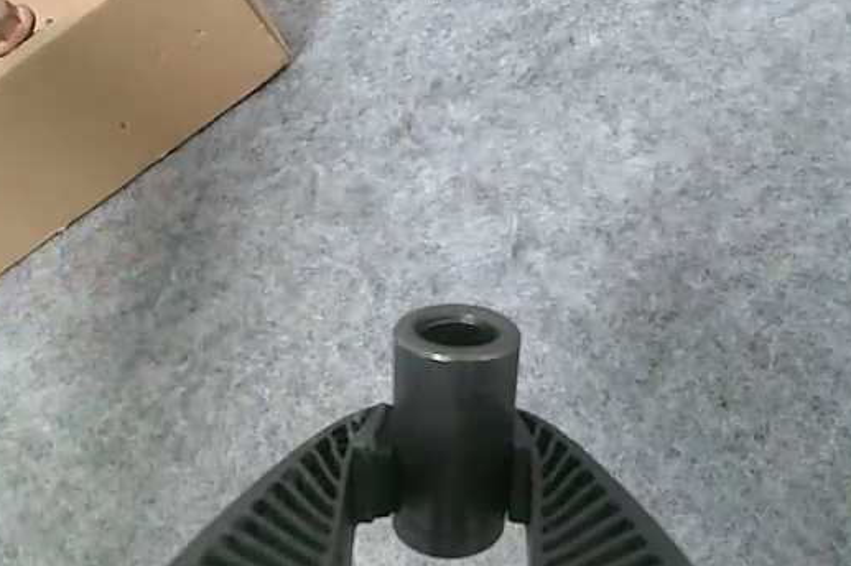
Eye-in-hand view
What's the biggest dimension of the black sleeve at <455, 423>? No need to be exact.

around 4 centimeters

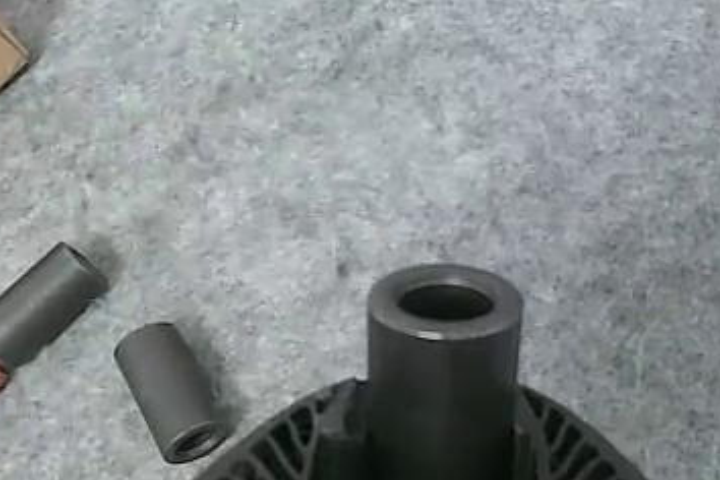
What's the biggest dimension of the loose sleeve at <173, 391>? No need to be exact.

around 4 centimeters

